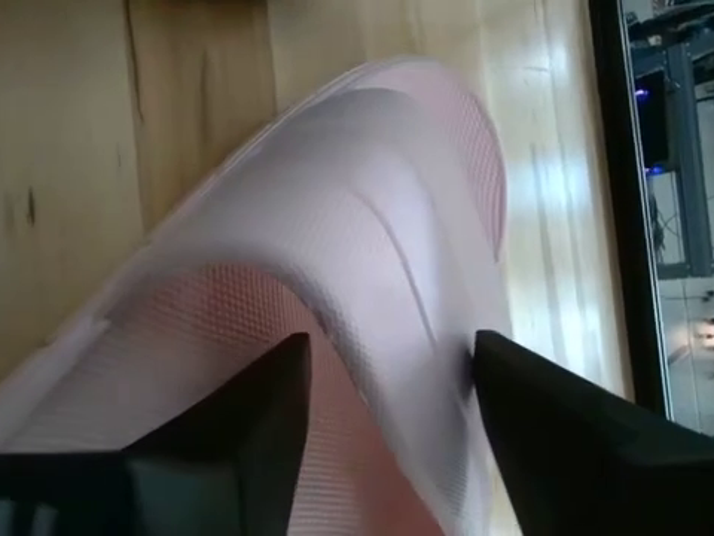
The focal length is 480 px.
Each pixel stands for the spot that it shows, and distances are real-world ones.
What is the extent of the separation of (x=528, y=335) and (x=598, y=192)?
17.6cm

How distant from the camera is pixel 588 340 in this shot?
32.3 cm

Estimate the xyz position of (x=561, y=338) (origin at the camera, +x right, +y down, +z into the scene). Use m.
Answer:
(0.123, 0.043, 0.290)

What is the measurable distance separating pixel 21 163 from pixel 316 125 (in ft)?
0.218

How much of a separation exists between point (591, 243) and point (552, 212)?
0.069 meters

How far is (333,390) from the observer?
0.129 m

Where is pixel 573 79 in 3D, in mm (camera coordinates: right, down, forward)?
(161, -140, 359)

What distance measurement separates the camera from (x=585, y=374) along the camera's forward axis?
31.4 cm

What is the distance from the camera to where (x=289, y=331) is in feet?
0.403

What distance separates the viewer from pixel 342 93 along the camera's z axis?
148mm

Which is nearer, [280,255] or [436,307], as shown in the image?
[280,255]

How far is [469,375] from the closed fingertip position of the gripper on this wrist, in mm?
19

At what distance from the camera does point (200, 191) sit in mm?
120

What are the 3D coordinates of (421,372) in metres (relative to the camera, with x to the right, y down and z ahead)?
(0.014, 0.023, 0.104)

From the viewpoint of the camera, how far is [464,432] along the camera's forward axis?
0.111m

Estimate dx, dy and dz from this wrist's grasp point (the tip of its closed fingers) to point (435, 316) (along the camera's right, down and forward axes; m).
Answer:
(0.008, -0.008, 0.004)

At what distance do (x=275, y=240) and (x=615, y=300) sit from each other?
356mm

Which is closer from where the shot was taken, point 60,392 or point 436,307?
point 60,392

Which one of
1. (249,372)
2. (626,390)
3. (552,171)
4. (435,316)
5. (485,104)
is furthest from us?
(626,390)

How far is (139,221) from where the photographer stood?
113 mm

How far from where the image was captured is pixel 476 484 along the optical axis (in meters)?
0.112

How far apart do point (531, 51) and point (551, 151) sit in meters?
0.064

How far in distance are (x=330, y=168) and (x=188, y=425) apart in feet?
0.217

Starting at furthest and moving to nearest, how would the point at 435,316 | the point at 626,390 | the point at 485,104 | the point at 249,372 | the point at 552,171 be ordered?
the point at 626,390
the point at 552,171
the point at 485,104
the point at 435,316
the point at 249,372

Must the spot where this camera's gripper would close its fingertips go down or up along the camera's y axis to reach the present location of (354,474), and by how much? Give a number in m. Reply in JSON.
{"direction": "down", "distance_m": 0.040}

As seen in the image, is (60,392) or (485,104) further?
(485,104)

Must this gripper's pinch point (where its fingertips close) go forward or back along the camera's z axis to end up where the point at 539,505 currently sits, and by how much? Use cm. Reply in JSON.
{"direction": "back", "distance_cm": 3.2}
